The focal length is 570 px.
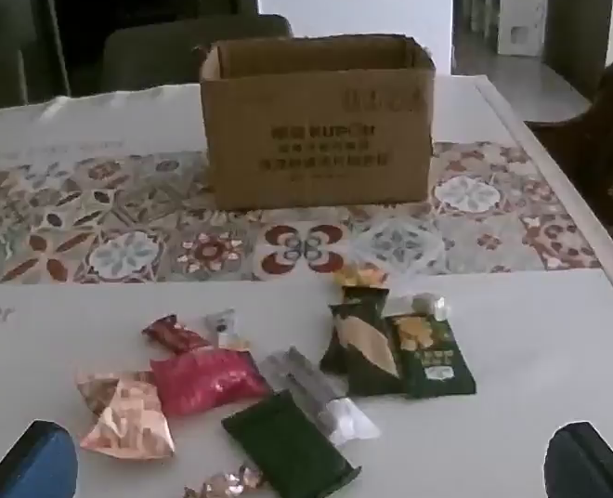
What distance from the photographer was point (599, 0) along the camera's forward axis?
2629 mm

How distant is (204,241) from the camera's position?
1.856 ft

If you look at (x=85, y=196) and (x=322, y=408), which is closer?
(x=322, y=408)

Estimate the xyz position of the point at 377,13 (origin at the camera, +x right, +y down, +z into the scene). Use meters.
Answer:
(0.214, -0.712, 1.623)

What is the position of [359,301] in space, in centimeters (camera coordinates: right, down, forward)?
(4.3, 4.2, 45.8)

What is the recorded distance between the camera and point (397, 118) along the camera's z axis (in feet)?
1.797

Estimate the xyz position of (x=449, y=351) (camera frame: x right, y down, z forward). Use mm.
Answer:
(105, 75, 406)

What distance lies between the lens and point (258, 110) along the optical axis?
1.772ft

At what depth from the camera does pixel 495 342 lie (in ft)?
1.399

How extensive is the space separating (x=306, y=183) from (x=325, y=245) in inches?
3.07

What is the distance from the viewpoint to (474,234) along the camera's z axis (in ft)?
1.808

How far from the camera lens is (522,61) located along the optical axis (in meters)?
3.485

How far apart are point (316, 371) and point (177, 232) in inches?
9.99

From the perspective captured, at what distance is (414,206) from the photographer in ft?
1.975

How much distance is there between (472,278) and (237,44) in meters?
0.379

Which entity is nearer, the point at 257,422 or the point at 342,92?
the point at 257,422

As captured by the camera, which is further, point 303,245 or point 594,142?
point 594,142

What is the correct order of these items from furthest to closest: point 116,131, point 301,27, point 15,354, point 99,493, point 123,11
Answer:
point 123,11 > point 301,27 > point 116,131 > point 15,354 > point 99,493

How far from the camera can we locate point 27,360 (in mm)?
434

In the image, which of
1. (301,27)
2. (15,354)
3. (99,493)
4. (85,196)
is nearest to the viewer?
(99,493)

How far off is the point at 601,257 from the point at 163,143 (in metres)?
0.581

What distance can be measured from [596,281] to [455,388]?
0.659 feet

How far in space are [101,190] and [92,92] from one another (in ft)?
4.675
